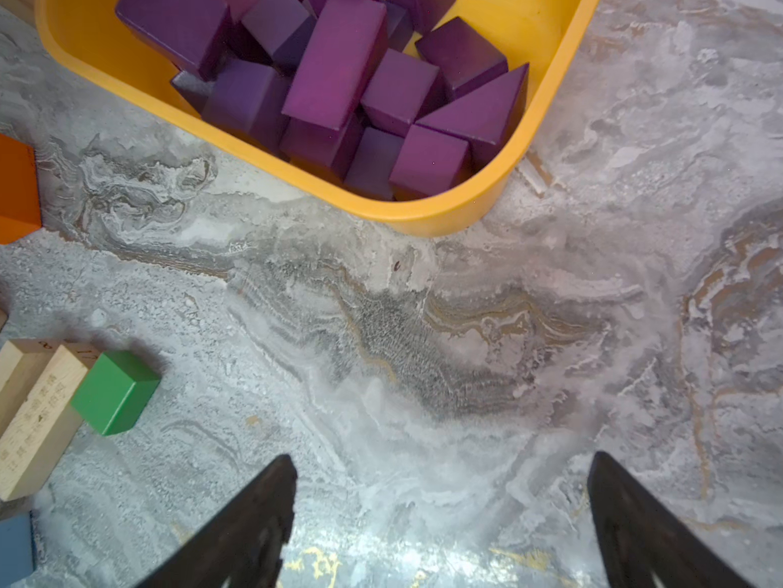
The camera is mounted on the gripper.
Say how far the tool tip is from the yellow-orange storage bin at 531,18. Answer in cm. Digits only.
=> 21.1
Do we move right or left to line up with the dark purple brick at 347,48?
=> left
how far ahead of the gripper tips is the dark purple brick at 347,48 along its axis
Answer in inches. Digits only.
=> 4.8
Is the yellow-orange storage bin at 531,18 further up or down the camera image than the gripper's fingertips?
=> up
